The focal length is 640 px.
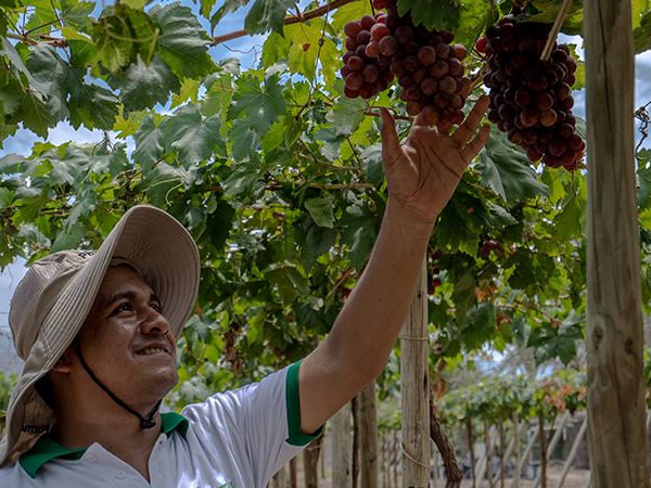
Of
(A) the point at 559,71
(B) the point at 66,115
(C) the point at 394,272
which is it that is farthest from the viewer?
(B) the point at 66,115

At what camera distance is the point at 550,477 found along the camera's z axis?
994 inches

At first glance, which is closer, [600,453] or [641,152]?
[600,453]

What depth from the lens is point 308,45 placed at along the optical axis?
175 cm

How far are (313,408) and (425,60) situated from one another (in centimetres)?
102

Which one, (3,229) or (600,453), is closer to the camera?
(600,453)

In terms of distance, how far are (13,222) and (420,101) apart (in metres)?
3.09

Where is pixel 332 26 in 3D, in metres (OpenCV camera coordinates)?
(0.02, -0.59, 1.75)

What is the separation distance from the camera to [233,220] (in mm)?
3085

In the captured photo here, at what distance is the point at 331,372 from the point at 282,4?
0.94m

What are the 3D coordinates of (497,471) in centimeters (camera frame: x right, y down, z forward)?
(767, 1013, 2832)

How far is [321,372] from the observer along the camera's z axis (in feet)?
5.69

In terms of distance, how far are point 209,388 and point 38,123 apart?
6291 millimetres

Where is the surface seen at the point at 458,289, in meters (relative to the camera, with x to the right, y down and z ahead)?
(0.72, 0.24, 3.45)

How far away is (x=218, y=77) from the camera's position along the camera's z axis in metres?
2.46

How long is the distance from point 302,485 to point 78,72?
25.1 metres

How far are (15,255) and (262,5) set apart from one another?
3656 millimetres

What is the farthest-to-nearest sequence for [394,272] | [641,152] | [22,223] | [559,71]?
1. [22,223]
2. [641,152]
3. [394,272]
4. [559,71]

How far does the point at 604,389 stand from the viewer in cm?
87

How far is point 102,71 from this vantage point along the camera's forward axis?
5.95 ft

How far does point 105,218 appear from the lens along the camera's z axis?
3394 mm

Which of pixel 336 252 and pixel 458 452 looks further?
pixel 458 452

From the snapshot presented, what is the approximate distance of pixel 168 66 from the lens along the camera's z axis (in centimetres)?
182
